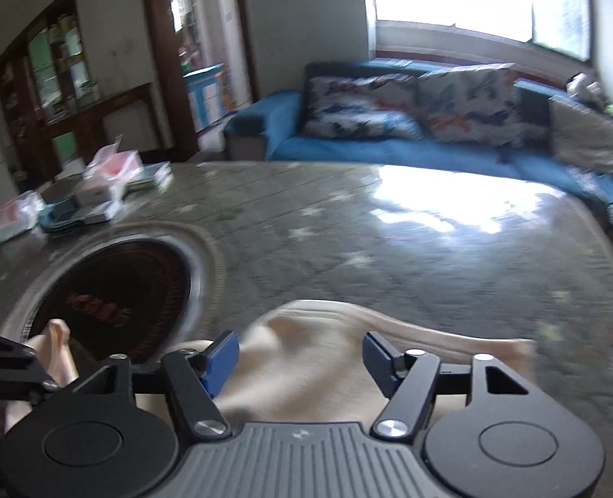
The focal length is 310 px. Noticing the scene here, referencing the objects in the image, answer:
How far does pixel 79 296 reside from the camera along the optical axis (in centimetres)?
29.3

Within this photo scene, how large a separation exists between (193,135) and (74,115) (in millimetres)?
1108

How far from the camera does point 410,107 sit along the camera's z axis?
1582 millimetres

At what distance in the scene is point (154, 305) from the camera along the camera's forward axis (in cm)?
27.5

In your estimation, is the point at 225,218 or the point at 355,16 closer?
the point at 225,218

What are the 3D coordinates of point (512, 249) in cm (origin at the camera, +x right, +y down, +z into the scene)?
(22.4, -0.2, 28.6)

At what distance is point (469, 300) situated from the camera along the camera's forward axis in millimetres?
242

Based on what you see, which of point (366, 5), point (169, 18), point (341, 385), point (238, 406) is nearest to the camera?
point (238, 406)

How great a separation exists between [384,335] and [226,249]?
0.19 m

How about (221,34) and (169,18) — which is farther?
(221,34)

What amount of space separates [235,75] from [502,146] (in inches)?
144.75

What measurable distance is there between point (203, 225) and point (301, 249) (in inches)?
5.51

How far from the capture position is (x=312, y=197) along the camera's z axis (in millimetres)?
398

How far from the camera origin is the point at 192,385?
0.246ft

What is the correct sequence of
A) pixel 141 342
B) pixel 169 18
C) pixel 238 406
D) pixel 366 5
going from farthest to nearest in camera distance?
pixel 169 18
pixel 366 5
pixel 141 342
pixel 238 406

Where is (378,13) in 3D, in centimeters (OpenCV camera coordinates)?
(60.6, -196.8, 198.9)

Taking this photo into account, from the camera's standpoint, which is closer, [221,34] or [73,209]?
[73,209]

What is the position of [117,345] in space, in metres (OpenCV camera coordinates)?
(-0.173, 0.087, 0.237)

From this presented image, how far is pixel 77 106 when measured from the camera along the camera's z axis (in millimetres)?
1950

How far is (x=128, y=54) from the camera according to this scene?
1.90m

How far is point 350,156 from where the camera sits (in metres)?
1.31

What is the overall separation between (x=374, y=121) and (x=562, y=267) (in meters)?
1.39

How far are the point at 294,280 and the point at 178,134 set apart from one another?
8.254ft
